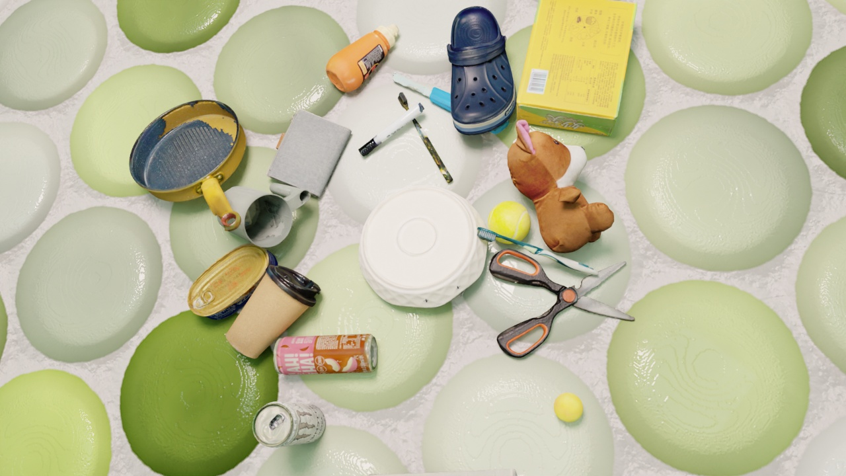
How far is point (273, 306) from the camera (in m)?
0.886
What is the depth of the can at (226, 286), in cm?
96.9
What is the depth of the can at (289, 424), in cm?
84.6
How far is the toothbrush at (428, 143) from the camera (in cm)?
100.9
